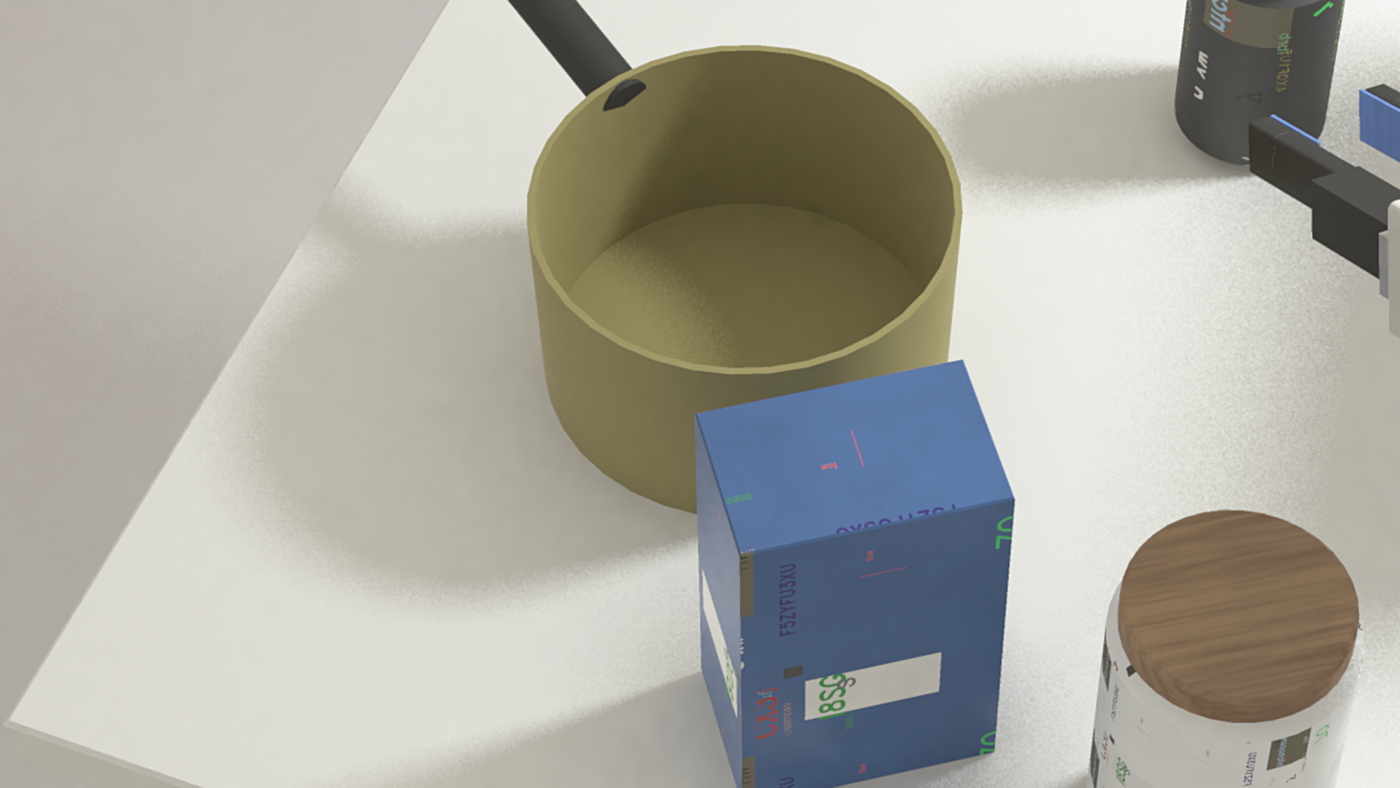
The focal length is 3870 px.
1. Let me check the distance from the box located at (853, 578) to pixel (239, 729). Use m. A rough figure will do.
0.3 m
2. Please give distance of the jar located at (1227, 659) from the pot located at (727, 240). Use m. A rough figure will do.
0.4 m
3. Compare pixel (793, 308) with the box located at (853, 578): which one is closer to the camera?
The box located at (853, 578)
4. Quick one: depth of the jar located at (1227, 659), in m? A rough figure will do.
1.3 m
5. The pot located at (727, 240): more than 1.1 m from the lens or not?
Yes
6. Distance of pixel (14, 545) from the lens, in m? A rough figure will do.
2.5 m
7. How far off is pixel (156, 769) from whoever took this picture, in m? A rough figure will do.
1.5 m
